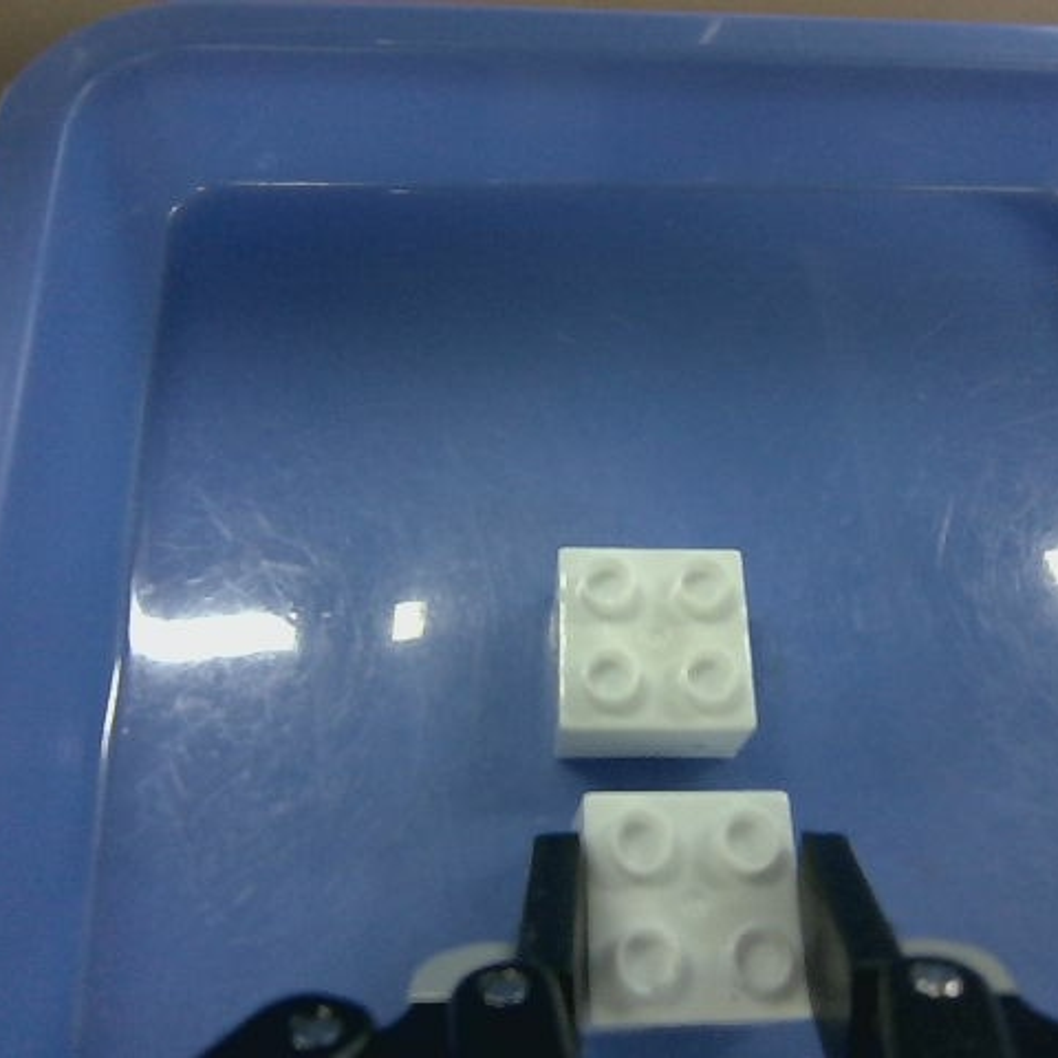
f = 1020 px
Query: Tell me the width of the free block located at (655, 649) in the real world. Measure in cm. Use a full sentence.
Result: The breadth of the free block located at (655, 649) is about 3.2 centimetres.
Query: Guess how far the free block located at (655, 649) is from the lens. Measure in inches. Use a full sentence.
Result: The z-distance from the camera to the free block located at (655, 649) is 6.6 inches.
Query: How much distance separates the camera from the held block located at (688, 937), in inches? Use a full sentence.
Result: Looking through the camera, the held block located at (688, 937) is about 5.6 inches away.
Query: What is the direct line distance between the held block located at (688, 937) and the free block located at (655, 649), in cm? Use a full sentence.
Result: The actual distance between the held block located at (688, 937) and the free block located at (655, 649) is close to 4.5 centimetres.
